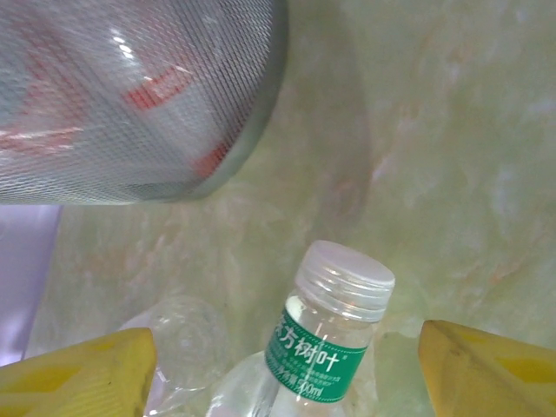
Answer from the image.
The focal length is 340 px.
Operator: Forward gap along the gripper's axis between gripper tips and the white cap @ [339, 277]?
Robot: 4 cm
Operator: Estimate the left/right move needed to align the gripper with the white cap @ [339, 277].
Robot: right: 2 cm
